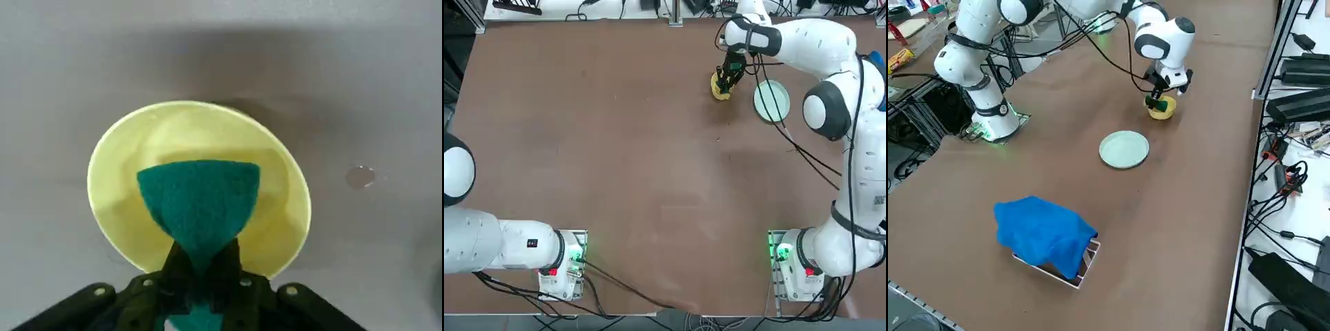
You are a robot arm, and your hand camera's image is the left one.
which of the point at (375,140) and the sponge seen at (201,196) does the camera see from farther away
point at (375,140)

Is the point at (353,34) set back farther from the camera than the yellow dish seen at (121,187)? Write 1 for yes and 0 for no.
0

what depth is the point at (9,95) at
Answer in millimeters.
178

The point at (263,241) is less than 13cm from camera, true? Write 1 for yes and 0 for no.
0

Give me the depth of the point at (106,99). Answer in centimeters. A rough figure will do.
17

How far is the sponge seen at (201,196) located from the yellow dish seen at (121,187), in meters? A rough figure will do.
0.06

